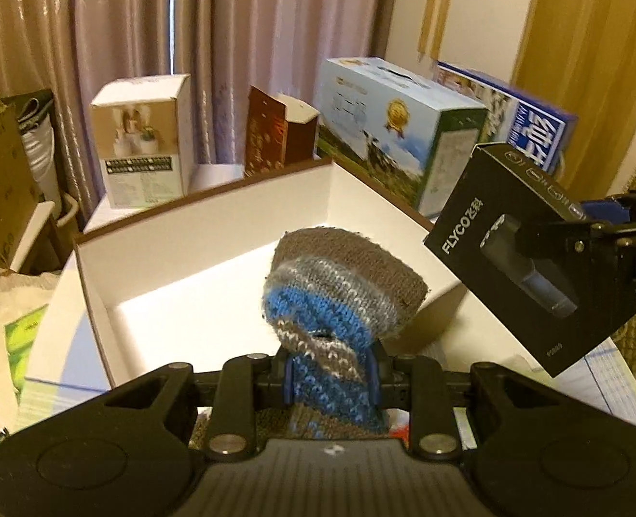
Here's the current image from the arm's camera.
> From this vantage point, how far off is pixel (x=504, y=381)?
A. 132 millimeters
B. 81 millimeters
B
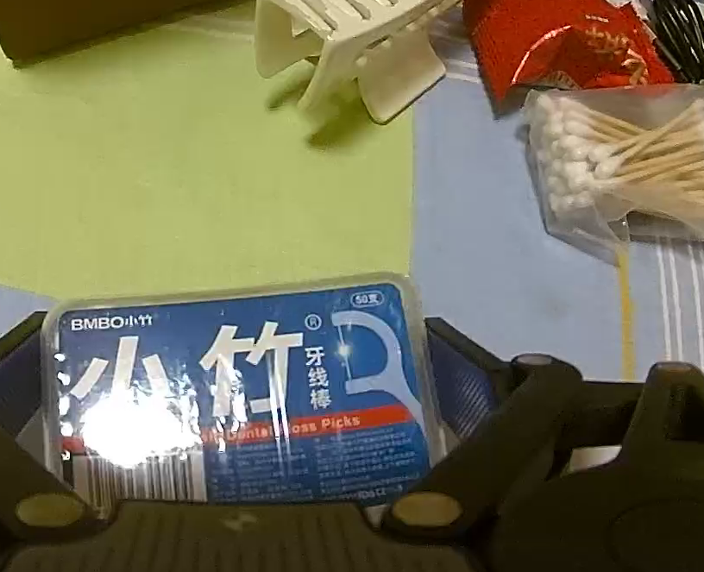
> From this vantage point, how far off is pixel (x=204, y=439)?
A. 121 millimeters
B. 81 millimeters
A
